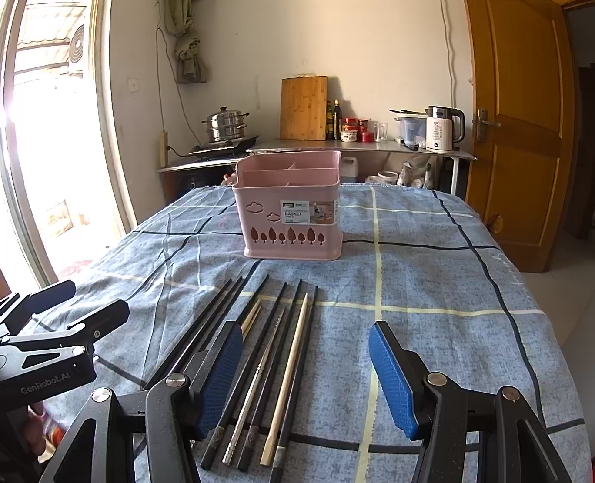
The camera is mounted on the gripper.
The z-distance from the camera to pixel (523, 266) is 1.34m.
Of pixel (487, 238) and pixel (209, 158), the one nearer the lens is pixel (487, 238).
Pixel (320, 236) sits 0.37m from the camera.
The estimated depth of pixel (178, 116) from the camera is 1.61m.
The depth at pixel (442, 50) is 1.20m.
distance from pixel (487, 238) to pixel (178, 116) is roughly 1.90m
The camera is separated from pixel (295, 110) by 1.60m.
